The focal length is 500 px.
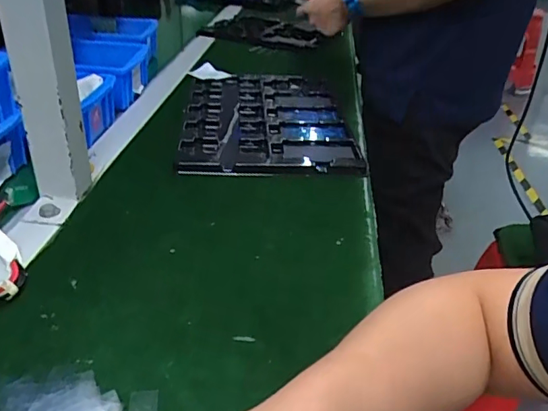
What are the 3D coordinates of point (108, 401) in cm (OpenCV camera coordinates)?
(-10.5, 12.4, 31.5)

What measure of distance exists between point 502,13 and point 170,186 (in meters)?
0.480

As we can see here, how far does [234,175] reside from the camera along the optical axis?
22.22 inches

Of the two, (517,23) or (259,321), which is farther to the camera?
(517,23)

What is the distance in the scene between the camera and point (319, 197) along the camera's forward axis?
0.538 metres

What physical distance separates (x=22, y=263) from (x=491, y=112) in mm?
738

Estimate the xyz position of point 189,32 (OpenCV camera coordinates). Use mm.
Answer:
(-356, -728, 2080)

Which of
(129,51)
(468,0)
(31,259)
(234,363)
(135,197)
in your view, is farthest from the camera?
(129,51)

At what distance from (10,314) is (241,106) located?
17.63 inches

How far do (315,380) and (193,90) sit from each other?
592 mm

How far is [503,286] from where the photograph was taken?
343 millimetres

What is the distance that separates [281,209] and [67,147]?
0.714 ft

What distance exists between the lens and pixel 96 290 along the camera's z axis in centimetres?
40.0

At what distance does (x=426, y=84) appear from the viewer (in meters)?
0.721

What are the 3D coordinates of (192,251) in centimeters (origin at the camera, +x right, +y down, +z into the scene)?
(-7.4, 4.2, 44.7)

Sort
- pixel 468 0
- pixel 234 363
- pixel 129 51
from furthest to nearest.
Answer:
pixel 129 51 > pixel 468 0 > pixel 234 363

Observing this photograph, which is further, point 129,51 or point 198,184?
point 129,51

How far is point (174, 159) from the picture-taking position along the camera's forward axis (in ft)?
1.869

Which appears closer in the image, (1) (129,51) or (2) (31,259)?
(2) (31,259)

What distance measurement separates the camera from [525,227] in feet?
3.303

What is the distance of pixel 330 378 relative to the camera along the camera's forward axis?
243 mm

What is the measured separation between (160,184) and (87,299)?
177mm

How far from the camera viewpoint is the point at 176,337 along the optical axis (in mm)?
363
